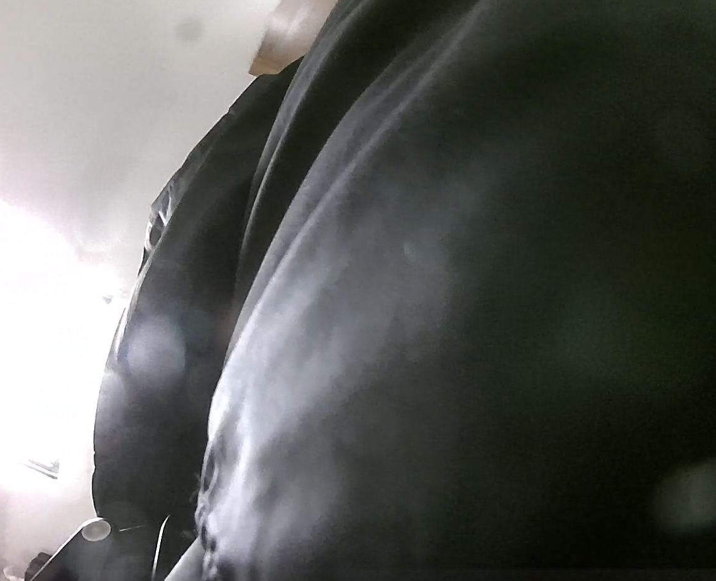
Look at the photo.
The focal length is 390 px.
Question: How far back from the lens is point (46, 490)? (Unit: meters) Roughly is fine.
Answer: 1.30 m

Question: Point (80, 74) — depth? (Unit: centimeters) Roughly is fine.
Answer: 126 cm

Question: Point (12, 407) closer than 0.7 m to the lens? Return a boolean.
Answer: False

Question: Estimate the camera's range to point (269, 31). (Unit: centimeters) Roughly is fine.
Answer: 137 cm

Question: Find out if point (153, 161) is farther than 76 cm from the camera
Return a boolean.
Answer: True

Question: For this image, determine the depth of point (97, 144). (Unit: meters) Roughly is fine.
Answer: 1.39 m

